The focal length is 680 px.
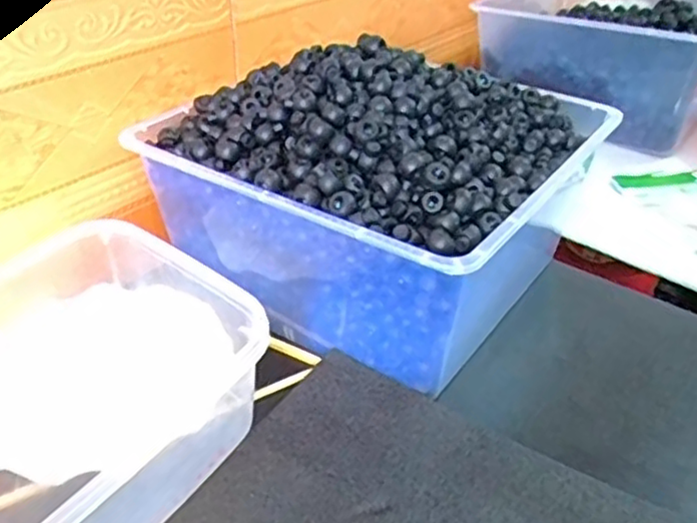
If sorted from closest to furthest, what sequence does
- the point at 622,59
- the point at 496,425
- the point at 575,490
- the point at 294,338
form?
1. the point at 575,490
2. the point at 496,425
3. the point at 294,338
4. the point at 622,59

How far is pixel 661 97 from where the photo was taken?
0.768 meters

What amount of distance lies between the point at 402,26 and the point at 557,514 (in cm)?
57.7

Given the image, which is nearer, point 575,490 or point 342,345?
point 575,490

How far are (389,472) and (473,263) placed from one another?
5.70 inches

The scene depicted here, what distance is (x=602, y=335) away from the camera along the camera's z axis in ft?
1.811

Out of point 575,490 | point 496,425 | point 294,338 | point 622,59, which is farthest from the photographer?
point 622,59

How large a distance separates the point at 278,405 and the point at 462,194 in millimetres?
190

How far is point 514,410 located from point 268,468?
0.175 meters

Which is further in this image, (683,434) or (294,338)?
(294,338)

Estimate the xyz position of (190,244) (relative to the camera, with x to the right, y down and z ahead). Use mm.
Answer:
(-129, -13, 554)

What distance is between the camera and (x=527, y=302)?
571 millimetres

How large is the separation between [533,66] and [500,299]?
43.2 centimetres

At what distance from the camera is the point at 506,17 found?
826 mm

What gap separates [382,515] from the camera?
15.77 inches

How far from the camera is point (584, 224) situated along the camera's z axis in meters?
0.666

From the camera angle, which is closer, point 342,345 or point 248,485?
point 248,485

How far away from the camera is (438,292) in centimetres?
41.3

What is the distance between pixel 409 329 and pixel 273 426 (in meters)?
0.112

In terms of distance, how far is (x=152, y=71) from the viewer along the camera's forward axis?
539mm

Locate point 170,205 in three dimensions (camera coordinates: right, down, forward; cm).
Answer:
(-14.0, -4.4, 53.5)

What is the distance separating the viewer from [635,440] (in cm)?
46.2

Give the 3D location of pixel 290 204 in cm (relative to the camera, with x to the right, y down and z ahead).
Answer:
(-3.6, -3.6, 43.1)
